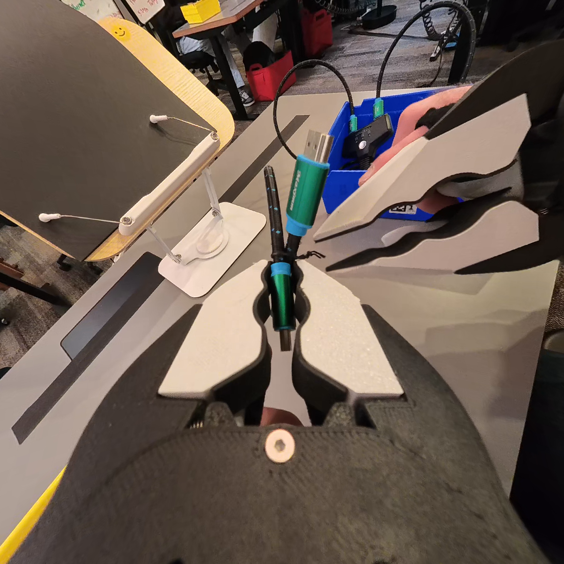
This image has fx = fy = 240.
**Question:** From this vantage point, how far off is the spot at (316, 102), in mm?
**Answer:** 714 mm

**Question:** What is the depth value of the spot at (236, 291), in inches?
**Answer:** 3.9 in

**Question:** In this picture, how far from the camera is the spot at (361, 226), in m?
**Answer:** 0.115 m

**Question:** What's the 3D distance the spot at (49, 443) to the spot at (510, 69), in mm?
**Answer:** 639 mm

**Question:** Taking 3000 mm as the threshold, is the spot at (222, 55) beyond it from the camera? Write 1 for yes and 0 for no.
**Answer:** 0

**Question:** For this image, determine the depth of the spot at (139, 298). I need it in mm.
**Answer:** 490 mm

